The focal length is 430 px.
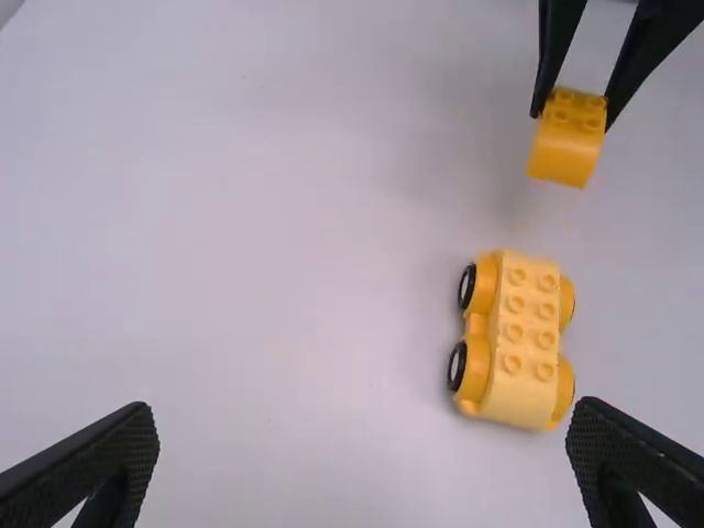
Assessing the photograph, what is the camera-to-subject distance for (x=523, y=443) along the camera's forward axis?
230mm

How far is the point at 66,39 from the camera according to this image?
339 mm

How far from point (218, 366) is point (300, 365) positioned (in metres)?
0.046

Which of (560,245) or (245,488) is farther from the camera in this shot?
(560,245)

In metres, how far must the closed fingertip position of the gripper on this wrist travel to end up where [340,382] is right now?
0.146

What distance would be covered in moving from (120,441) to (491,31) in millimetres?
407

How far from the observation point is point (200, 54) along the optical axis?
339mm

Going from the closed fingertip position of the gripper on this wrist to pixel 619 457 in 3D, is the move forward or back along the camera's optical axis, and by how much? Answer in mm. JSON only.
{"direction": "back", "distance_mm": 18}

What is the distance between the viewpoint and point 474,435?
0.754ft

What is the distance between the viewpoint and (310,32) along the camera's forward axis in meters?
0.356

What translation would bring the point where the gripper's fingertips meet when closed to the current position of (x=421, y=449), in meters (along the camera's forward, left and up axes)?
(0.131, -0.031, -0.061)

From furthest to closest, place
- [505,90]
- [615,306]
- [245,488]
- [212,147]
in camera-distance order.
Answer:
[505,90] > [212,147] > [615,306] > [245,488]

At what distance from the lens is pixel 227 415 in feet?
0.744

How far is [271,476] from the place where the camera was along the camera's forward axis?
0.216 m

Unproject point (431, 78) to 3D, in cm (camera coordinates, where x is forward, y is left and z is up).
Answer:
(34.1, -5.6, 15.1)

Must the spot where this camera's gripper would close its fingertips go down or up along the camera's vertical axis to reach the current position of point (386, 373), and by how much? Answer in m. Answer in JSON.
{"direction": "down", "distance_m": 0.025}

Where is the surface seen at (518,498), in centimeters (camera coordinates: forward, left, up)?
(21.8, -8.0, -11.8)

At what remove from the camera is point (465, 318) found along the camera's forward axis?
0.245m

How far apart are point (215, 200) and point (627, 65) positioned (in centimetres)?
25.0

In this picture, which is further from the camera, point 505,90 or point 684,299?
point 505,90

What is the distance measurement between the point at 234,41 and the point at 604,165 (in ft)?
0.999

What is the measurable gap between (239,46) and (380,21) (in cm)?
12.1

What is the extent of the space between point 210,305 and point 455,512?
173mm

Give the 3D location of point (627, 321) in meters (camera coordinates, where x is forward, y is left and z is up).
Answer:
(0.263, -0.164, -0.033)

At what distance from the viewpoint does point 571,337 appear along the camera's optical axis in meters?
0.256

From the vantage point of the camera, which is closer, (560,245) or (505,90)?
(560,245)

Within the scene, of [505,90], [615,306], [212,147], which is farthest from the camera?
[505,90]
